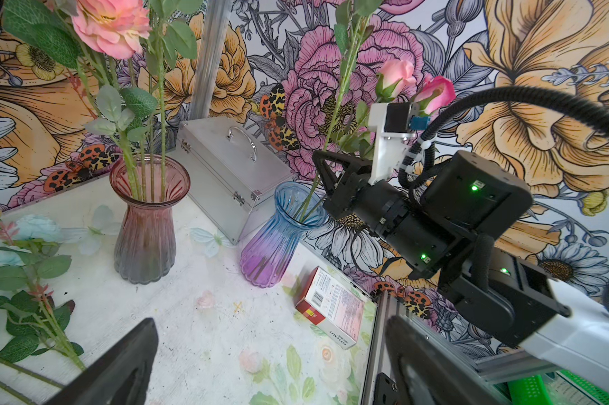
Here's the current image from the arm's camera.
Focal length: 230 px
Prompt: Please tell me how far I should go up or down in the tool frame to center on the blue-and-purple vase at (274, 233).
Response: down: 16.1 cm

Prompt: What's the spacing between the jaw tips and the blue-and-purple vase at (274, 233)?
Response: about 34.3 cm

